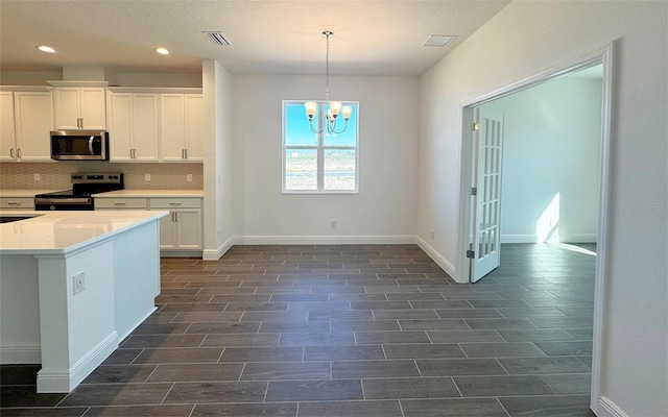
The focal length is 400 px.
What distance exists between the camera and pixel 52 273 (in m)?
2.26

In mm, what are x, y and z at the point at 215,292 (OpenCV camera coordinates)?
(-1236, 876, 4172)

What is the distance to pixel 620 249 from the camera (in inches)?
79.2

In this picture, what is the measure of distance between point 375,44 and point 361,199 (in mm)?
2646

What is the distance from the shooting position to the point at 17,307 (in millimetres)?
2543

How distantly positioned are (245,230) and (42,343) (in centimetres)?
431

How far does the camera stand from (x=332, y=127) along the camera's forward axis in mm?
6453

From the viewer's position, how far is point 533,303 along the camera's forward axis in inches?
153

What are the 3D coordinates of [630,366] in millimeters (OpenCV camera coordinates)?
(1443, 768, 1943)

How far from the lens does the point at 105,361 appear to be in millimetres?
2701

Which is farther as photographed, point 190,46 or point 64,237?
point 190,46

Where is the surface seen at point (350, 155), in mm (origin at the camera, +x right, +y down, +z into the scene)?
(268, -873, 6621)

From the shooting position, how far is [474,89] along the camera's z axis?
4176mm

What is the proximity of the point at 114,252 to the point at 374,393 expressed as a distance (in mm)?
2026

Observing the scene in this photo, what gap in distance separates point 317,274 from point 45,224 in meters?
2.79

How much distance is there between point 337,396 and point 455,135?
3386mm

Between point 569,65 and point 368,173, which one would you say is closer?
point 569,65

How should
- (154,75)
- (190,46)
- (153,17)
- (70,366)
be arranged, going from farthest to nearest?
(154,75) > (190,46) > (153,17) > (70,366)

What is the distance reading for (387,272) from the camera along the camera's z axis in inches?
195

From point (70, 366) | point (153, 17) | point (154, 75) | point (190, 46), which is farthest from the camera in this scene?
point (154, 75)

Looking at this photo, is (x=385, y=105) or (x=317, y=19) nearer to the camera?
(x=317, y=19)

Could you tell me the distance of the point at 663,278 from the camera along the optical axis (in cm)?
176

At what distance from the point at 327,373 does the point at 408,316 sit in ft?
3.92
